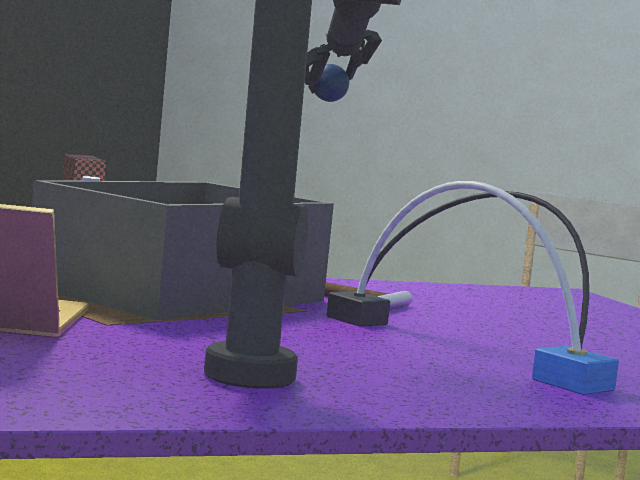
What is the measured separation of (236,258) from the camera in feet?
4.897

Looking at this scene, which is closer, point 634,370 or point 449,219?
point 634,370

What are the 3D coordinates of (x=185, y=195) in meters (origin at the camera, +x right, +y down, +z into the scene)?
(-0.243, -0.080, 2.257)

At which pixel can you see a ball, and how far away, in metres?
(332, 83), 1.848 metres

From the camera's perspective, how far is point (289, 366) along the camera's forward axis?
1.506 metres

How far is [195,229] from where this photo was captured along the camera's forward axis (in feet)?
6.132

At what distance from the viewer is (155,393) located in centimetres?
141.6

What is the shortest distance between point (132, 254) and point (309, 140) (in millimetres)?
4036

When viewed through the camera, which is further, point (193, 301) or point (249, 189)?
point (193, 301)

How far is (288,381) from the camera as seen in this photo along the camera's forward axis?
1.509m

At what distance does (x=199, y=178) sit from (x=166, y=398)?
485.8cm

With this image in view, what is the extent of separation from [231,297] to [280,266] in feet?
0.253

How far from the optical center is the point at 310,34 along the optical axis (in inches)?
229.60

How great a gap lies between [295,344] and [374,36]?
1.495ft

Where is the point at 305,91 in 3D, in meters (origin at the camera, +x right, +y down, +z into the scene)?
(-0.068, -0.696, 5.861)

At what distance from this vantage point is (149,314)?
184.3cm

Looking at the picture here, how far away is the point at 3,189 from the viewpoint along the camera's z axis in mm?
5483
